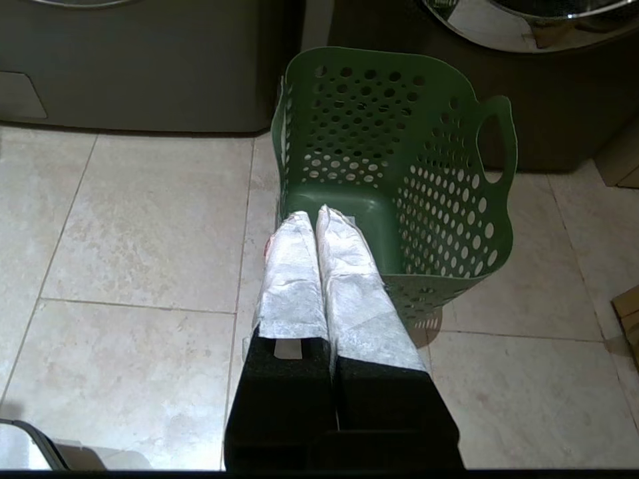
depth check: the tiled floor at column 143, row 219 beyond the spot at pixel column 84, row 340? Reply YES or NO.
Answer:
YES
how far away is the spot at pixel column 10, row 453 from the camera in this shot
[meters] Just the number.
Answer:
0.355
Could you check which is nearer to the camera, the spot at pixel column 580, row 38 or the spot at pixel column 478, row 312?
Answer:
spot at pixel column 580, row 38
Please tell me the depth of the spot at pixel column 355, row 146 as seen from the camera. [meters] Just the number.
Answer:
0.794
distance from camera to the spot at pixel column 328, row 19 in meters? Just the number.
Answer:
0.697
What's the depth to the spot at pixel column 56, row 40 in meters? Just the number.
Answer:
0.679
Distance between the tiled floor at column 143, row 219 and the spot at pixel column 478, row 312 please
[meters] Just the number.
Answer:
0.643
